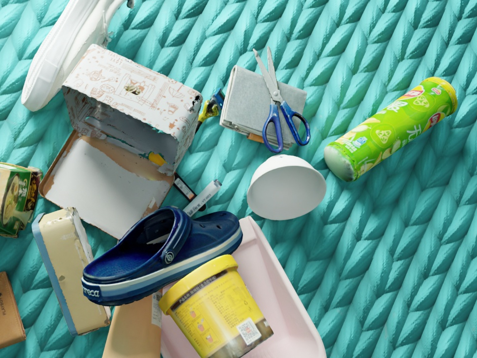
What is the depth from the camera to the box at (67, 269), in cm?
63.8
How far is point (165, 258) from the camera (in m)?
0.57
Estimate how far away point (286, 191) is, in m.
0.67
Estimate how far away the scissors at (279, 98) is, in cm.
71.5
